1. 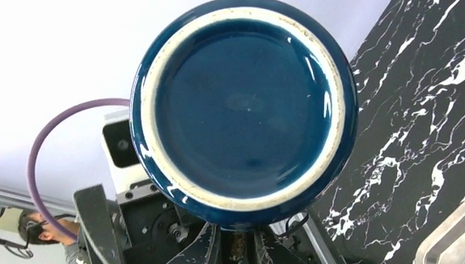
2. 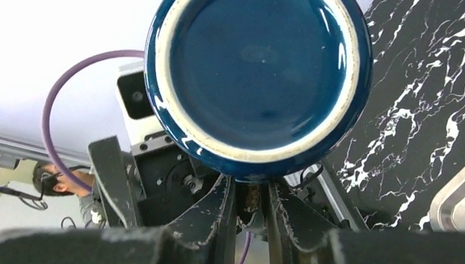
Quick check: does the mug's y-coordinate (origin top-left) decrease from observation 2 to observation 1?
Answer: no
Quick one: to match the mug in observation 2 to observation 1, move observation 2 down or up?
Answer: down
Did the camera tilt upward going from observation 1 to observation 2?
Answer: no
